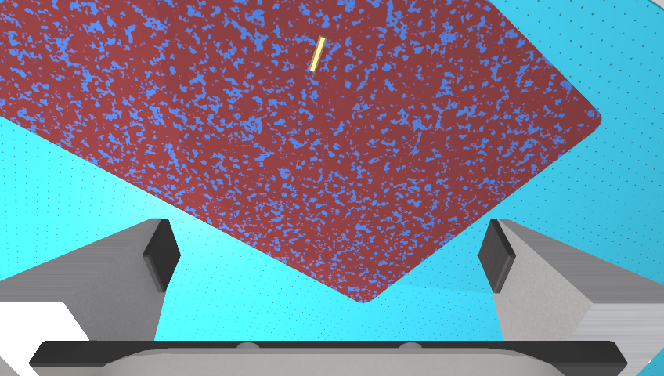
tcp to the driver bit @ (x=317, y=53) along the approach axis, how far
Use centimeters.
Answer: 27.6 cm
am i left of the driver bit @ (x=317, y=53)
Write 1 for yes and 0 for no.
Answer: 0
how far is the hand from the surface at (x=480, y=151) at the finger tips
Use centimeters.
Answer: 34.9 cm
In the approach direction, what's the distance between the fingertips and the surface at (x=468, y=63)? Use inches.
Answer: 10.9 in
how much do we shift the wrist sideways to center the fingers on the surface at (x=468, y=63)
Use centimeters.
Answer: 13.6 cm to the right
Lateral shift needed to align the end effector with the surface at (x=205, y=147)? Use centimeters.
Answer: 14.5 cm to the left
